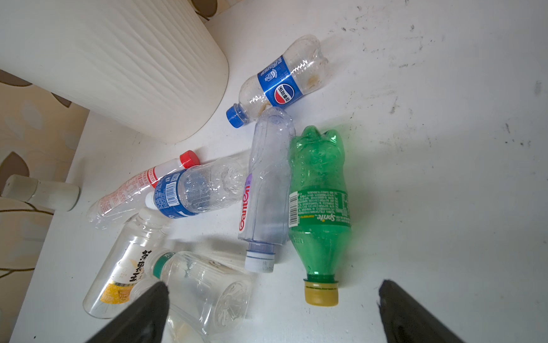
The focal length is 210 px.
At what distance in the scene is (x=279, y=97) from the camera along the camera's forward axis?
0.926ft

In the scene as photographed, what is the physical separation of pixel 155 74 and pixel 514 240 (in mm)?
420

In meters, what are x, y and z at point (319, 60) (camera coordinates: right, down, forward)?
(0.057, -0.129, 0.266)

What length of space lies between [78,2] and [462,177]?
408mm

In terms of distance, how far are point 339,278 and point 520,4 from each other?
33.0cm

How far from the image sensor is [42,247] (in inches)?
20.95

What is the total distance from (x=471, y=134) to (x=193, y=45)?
1.210ft

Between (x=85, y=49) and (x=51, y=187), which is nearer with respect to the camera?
(x=85, y=49)

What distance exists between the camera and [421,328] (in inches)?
2.57

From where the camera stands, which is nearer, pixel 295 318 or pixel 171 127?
pixel 295 318

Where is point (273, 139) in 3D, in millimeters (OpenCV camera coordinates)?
(0, -36, 255)

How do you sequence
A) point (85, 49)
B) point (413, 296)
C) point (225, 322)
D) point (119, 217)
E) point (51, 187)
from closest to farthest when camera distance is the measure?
point (413, 296), point (225, 322), point (85, 49), point (119, 217), point (51, 187)

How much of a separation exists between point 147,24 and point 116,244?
0.940 feet

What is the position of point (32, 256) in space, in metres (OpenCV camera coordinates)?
(-0.641, 0.210, 0.565)

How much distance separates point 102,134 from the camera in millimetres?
587

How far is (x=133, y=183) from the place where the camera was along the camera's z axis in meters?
0.345

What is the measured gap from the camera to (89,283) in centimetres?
40.3

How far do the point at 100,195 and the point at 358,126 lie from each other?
55.9 centimetres

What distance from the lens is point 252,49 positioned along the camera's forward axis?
40.4cm

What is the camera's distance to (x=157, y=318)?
8.8 cm

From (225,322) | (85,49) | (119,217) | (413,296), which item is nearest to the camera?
(413,296)

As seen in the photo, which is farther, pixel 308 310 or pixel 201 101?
pixel 201 101

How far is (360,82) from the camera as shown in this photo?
0.910 ft
